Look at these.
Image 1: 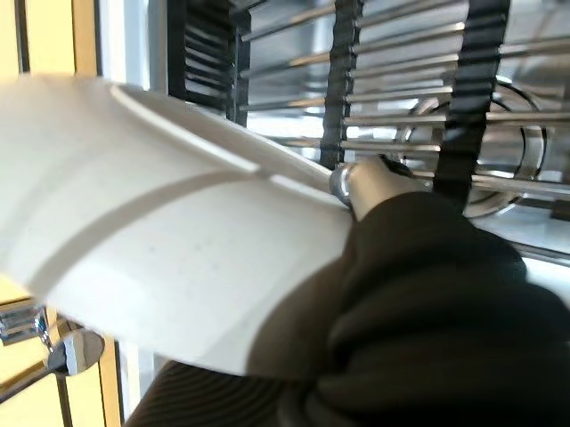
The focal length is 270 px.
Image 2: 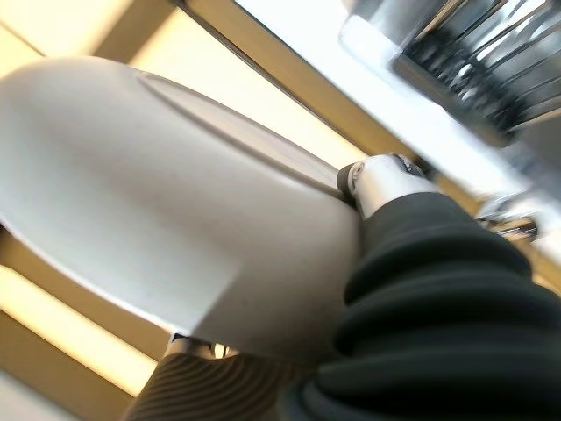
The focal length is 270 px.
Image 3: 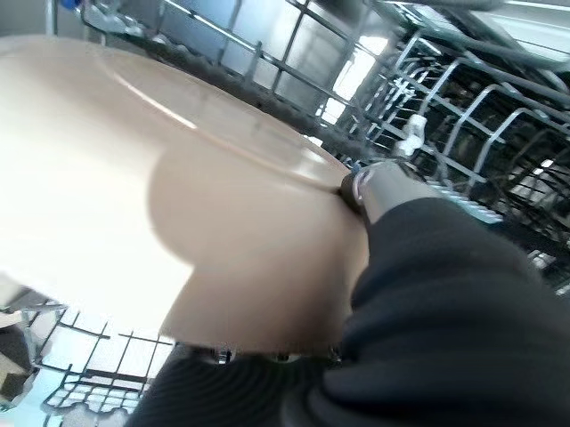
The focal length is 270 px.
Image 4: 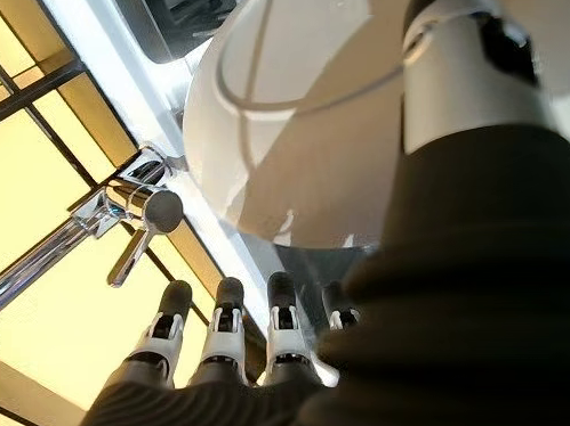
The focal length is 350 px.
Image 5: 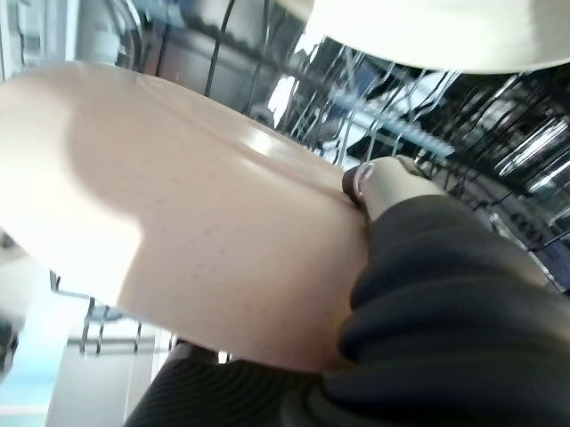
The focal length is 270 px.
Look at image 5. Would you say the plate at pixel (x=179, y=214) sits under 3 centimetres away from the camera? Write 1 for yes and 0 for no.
0
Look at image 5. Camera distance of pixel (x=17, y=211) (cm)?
around 6.4 centimetres
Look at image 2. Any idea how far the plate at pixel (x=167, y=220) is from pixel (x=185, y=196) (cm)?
around 0.7 centimetres
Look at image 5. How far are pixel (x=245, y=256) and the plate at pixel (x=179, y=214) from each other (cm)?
around 2.0 centimetres
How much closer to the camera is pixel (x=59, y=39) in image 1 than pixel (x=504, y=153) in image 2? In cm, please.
13.6 centimetres
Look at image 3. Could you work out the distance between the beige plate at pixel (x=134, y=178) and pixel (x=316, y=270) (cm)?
around 5.9 centimetres
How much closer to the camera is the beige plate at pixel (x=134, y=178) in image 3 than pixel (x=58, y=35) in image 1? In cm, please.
18.5 centimetres
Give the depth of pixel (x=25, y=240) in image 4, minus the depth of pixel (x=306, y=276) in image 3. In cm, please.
23.8 centimetres
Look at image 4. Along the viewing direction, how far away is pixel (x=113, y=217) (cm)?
around 30.9 centimetres
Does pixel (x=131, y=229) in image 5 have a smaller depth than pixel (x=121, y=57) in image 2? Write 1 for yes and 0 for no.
1
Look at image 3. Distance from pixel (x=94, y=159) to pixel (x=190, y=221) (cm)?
around 2.8 centimetres
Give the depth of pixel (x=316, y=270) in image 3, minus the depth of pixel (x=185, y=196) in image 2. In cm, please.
2.1 centimetres
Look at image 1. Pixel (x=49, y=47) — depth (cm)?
around 25.7 centimetres
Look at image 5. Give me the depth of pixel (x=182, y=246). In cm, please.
around 6.8 centimetres
